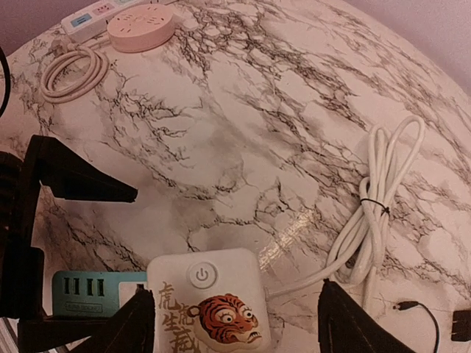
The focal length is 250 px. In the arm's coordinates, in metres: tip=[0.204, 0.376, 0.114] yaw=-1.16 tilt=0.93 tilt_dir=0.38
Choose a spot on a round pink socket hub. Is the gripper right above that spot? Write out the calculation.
Round pink socket hub: pixel (143, 27)
Where the gripper would land: (230, 302)
Error right in the image ≈ -0.114 m
Error up in the image ≈ 0.321 m
Image right, in the arm's axes = (cos(yaw), sin(yaw)) = (cos(-1.16), sin(-1.16)) = (0.399, -0.917)
Image up, in the arm's axes = (-sin(yaw), cos(yaw)) = (0.917, 0.399)
Move = error right · image right + error up · image up = -0.114 · (0.399, -0.917) + 0.321 · (0.917, 0.399) = (0.249, 0.233) m
Target = tip + move = (0.204, 0.376) + (0.249, 0.233) = (0.453, 0.609) m
Distance to move = √(0.249² + 0.233²) = 0.341 m
Lined up (within 0.02 m)? 0.341 ≥ 0.02, so no
